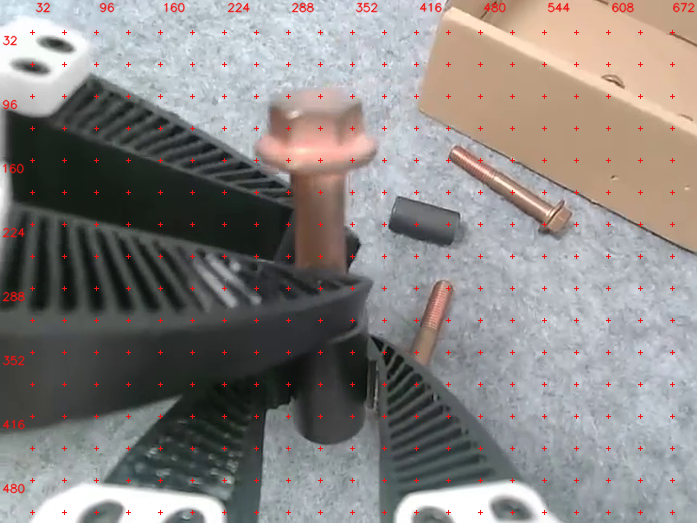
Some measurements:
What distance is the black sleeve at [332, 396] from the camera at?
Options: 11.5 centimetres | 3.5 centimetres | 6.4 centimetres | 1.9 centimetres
11.5 centimetres
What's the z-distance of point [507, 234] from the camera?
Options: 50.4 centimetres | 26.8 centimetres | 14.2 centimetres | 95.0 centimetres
26.8 centimetres
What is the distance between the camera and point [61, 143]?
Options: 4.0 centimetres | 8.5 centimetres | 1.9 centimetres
8.5 centimetres
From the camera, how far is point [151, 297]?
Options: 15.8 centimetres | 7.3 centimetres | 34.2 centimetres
7.3 centimetres
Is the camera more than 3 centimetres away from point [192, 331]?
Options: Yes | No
Yes
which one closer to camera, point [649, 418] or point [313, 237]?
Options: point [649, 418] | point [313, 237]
point [313, 237]
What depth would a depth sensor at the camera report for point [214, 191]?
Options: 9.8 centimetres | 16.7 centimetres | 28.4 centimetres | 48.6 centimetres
9.8 centimetres
